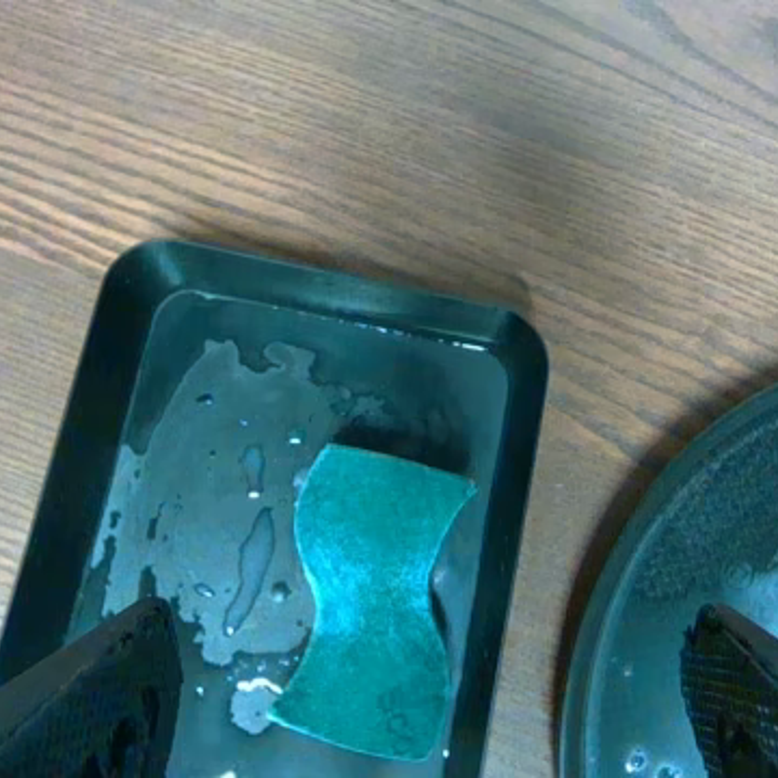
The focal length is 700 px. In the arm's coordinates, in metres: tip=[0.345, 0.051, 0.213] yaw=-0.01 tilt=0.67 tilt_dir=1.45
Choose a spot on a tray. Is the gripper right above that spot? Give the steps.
Tray: pixel (258, 357)
Going straight down, the gripper lands at: (388, 573)
Error right in the image ≈ -0.061 m
Error up in the image ≈ 0.094 m
Image right, in the arm's axes = (cos(yaw), sin(yaw)) = (cos(-0.01), sin(-0.01)) = (1.000, -0.010)
Image up, in the arm's axes = (-sin(yaw), cos(yaw)) = (0.010, 1.000)
Move = error right × image right + error up × image up = -0.061 × (1.000, -0.010) + 0.094 × (0.010, 1.000) = (-0.060, 0.095) m
New position = tip + move = (0.345, 0.051) + (-0.060, 0.095) = (0.285, 0.146) m
Distance to move = √((-0.060)² + 0.095²) = 0.112 m
Lined up (within 0.02 m)? 0.112 ≥ 0.02, so no
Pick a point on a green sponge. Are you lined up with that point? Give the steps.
Green sponge: pixel (364, 699)
Going straight down, the gripper lands at: (388, 573)
Error right in the image ≈ -0.009 m
Error up in the image ≈ -0.048 m
Image right, in the arm's axes = (cos(yaw), sin(yaw)) = (cos(-0.01), sin(-0.01)) = (1.000, -0.010)
Image up, in the arm's axes = (-sin(yaw), cos(yaw)) = (0.010, 1.000)
Move = error right × image right + error up × image up = -0.009 × (1.000, -0.010) + (-0.048) × (0.010, 1.000) = (-0.009, -0.048) m
New position = tip + move = (0.345, 0.051) + (-0.009, -0.048) = (0.336, 0.003) m
Distance to move = √((-0.009)² + (-0.048)²) = 0.049 m
Lined up (within 0.02 m)? 0.049 ≥ 0.02, so no
